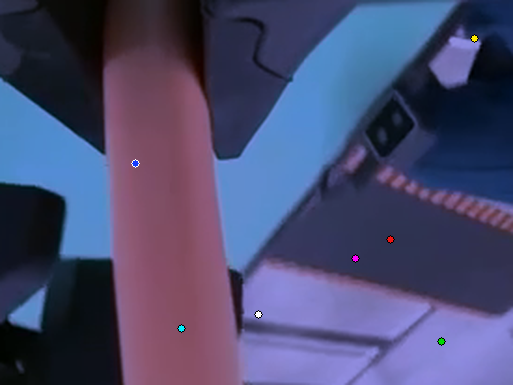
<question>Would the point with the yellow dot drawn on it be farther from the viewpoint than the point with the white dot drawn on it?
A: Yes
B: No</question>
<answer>B</answer>
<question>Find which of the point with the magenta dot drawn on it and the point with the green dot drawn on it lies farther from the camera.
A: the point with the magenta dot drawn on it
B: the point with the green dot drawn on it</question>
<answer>B</answer>
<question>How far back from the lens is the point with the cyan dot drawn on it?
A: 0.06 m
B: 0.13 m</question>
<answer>A</answer>
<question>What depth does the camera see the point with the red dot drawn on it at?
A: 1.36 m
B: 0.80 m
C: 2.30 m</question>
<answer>C</answer>
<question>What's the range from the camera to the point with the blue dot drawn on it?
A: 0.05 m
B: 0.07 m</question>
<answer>B</answer>
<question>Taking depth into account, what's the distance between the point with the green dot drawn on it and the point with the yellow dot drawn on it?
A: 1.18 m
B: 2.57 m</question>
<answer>B</answer>
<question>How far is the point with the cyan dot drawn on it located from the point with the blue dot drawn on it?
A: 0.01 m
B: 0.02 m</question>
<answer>B</answer>
